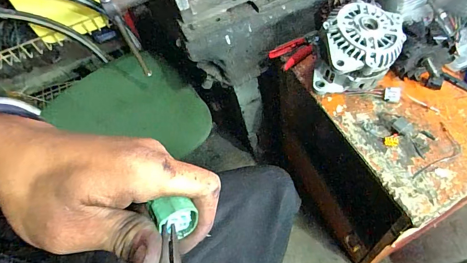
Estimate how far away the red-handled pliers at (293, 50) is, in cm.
70.0
